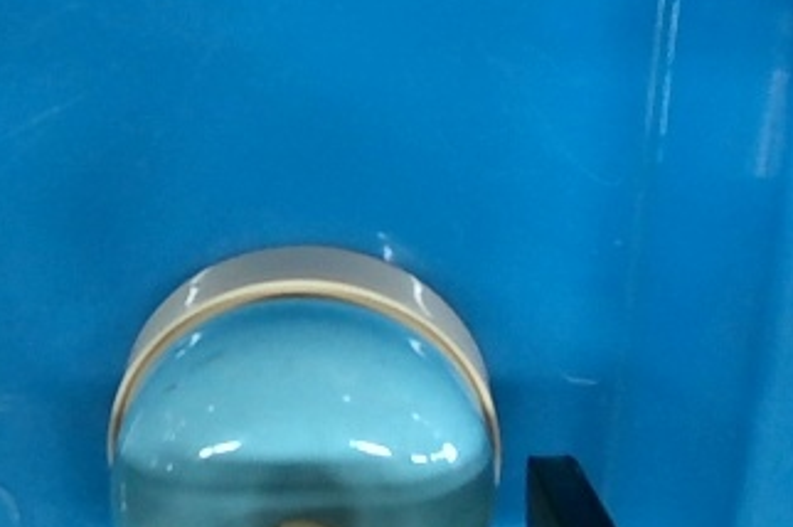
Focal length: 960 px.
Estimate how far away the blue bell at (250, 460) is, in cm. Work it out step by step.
Real span ≈ 5.7 cm
Opposite edges: (109, 460), (501, 460)
Apparent span = 501 - 109 = 392 px
Depth = focal length × real span / apparent span = 960 × 5.7 / 392 = 14.0 cm
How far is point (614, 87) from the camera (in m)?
0.147
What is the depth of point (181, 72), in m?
0.149
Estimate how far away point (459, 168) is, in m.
0.152
